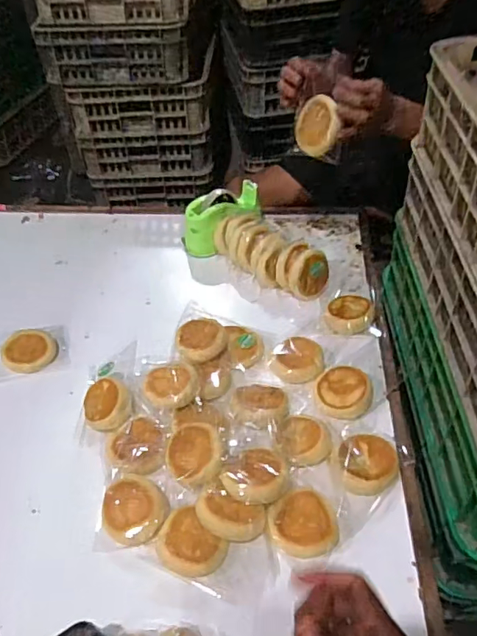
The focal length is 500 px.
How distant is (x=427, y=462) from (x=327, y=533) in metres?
0.200

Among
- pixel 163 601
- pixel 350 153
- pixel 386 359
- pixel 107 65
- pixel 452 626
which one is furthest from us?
pixel 107 65

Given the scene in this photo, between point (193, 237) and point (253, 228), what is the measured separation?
15.7 centimetres

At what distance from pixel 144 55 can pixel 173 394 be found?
3.606ft

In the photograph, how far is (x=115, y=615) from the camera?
62.5 centimetres

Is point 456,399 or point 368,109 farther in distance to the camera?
point 368,109

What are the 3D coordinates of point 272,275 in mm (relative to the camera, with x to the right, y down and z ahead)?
(69, -80, 1049)

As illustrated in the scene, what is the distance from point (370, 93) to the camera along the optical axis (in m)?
0.908

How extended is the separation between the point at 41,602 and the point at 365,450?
51.0 cm

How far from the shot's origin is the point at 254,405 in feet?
2.689

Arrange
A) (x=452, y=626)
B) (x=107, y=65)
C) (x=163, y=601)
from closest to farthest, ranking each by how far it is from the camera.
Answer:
(x=163, y=601)
(x=452, y=626)
(x=107, y=65)

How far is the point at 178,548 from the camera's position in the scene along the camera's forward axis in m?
0.650

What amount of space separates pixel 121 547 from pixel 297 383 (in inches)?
15.75

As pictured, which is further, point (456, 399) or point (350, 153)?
point (350, 153)

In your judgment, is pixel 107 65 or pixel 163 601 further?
pixel 107 65

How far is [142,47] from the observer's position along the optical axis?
1476 mm

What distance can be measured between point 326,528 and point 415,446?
0.205 meters

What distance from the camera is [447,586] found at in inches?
27.70

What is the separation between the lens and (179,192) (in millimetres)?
1692

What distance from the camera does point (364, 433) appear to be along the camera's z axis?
2.541 feet

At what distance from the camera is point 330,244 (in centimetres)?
119.2

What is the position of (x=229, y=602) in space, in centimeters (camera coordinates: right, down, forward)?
(-1.2, 38.0, 62.6)

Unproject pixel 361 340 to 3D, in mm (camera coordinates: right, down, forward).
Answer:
(220, 45, 912)
